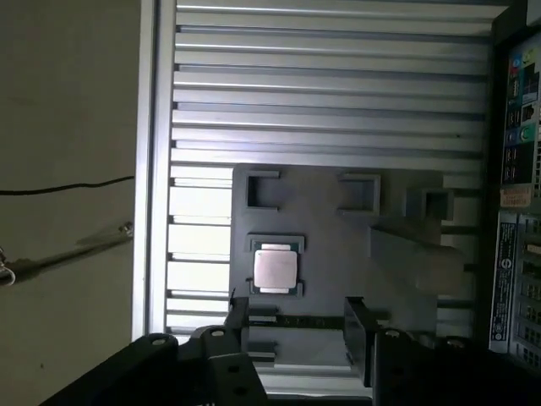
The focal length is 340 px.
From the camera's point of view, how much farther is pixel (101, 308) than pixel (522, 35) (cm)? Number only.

90.1

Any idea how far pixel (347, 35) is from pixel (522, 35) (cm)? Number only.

15.6

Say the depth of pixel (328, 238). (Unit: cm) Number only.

34.5

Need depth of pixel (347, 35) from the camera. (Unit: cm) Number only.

34.4

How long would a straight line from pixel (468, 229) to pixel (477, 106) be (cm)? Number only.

12.9

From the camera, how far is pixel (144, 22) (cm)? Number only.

34.4

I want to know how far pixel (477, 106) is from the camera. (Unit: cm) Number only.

34.4

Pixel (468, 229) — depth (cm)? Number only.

34.9

